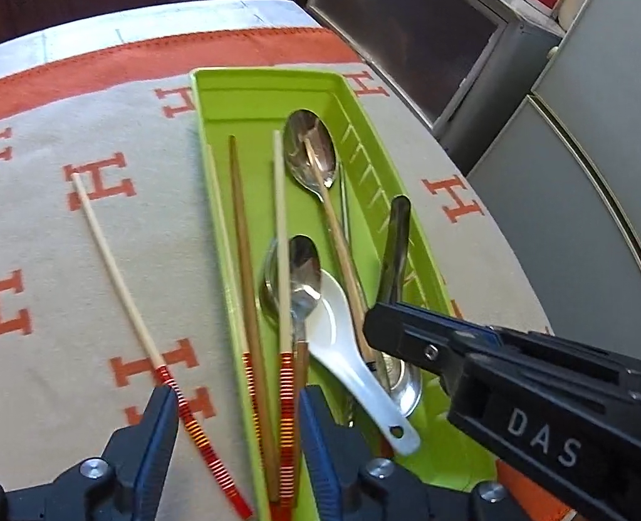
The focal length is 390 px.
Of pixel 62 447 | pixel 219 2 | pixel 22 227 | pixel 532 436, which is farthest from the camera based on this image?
pixel 219 2

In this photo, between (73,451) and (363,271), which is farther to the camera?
(363,271)

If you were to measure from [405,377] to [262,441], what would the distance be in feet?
0.27

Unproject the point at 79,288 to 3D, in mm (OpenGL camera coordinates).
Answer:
(-136, -14, -190)

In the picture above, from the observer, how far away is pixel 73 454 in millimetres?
146

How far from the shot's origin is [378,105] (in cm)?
35.3

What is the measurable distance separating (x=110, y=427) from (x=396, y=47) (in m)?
0.86

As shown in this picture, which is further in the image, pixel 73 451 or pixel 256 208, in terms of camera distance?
pixel 256 208

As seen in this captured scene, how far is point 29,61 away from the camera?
0.921ft

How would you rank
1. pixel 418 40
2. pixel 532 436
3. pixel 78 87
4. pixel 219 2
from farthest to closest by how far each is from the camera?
pixel 418 40
pixel 219 2
pixel 78 87
pixel 532 436

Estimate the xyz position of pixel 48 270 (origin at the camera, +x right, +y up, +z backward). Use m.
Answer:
(-0.159, -0.003, -0.188)

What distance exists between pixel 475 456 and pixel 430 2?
0.78m

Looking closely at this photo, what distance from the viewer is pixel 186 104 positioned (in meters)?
0.28

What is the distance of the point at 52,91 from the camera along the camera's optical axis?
0.26m

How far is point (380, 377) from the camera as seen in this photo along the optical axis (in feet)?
0.65

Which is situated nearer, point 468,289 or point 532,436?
point 532,436

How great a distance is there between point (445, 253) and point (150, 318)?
8.16 inches

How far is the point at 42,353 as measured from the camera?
0.17m

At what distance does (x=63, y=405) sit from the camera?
0.513 feet

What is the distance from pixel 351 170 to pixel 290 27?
0.774 ft

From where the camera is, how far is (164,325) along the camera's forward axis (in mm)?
196

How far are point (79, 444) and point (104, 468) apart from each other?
0.396 ft

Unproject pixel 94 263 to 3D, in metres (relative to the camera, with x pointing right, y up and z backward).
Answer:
(-0.132, 0.000, -0.200)
